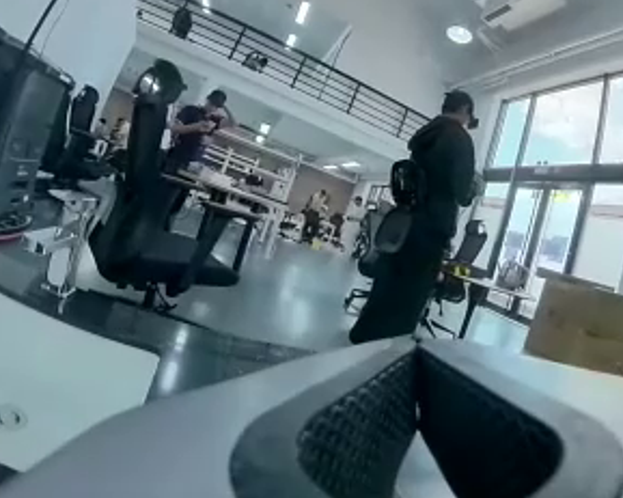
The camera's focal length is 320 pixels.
how far is pixel (533, 320) from pixel (606, 175) in real life
~245 cm
Next, the distance between pixel (578, 121) and pixel (203, 169).
~548 cm
Tell me the distance between the camera and pixel (578, 121).
~381 cm
Give me the range from the camera to pixel (451, 9).
~493 cm
Which lies at the greater depth: pixel (533, 320) or pixel (529, 136)?
pixel (529, 136)
